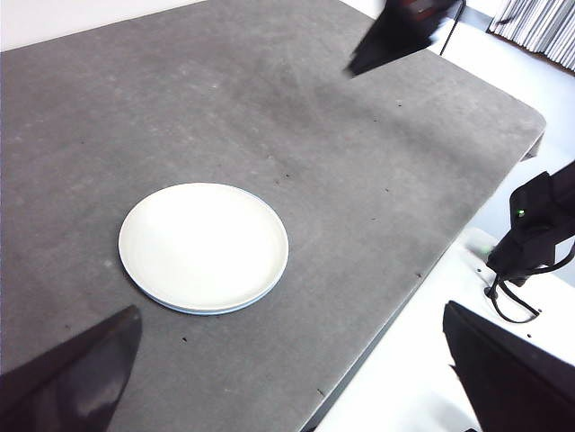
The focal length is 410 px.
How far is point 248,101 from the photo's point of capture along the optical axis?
2.496ft

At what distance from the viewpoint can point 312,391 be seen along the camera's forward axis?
0.443m

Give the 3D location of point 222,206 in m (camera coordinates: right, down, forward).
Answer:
(-0.101, -0.014, 0.570)

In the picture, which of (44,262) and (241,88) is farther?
(241,88)

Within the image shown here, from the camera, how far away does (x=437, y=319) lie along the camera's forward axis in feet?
1.741

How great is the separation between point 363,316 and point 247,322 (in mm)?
145

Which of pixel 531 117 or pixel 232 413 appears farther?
pixel 531 117

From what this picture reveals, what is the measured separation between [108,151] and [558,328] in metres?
0.683

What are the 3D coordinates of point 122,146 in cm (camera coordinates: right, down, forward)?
(-26.3, -10.7, 62.7)

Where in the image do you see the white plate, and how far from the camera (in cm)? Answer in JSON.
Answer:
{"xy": [204, 246], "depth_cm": 53.4}

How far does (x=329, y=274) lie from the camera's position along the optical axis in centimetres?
54.3

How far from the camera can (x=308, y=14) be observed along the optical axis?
1.034 m

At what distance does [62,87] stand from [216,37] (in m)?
0.341

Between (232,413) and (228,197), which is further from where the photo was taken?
(228,197)

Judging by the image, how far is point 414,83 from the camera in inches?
35.89

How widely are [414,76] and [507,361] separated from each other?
937 mm

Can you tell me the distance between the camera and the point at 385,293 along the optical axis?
54.1 centimetres

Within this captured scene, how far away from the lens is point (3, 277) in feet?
1.511
